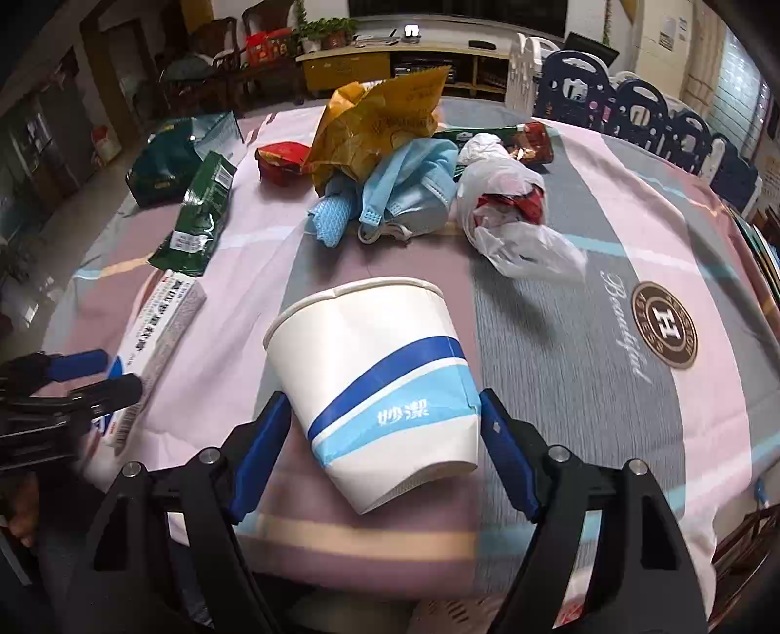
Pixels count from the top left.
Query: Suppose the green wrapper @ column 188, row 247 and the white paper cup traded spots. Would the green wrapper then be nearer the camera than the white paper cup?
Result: yes
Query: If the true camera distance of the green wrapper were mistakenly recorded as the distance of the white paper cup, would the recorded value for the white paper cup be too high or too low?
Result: too high
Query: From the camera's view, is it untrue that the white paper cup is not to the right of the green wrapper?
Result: yes
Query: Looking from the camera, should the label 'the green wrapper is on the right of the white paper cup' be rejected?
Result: yes
